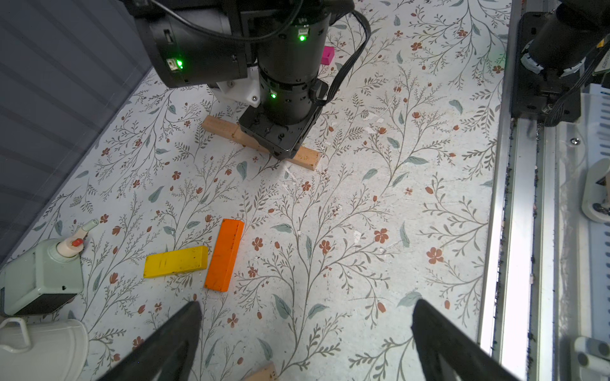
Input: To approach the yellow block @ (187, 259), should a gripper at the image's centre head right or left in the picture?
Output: left
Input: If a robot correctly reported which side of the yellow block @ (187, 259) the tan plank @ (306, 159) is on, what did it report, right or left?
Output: right
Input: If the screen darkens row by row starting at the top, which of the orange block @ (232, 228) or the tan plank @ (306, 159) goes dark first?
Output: the tan plank
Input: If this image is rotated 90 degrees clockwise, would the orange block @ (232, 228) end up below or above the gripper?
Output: above
